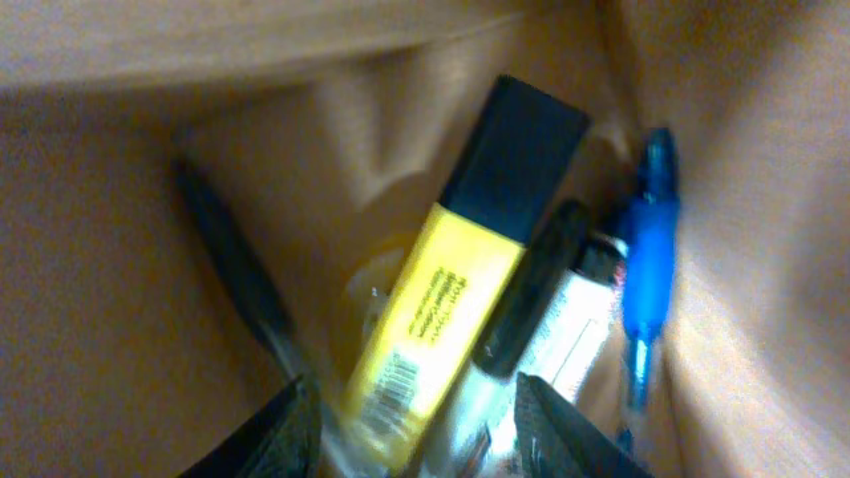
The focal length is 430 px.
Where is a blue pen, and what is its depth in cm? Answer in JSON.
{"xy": [654, 207], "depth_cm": 11.0}
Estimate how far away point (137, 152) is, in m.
0.113
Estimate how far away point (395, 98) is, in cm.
12.7
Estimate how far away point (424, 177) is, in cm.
13.3
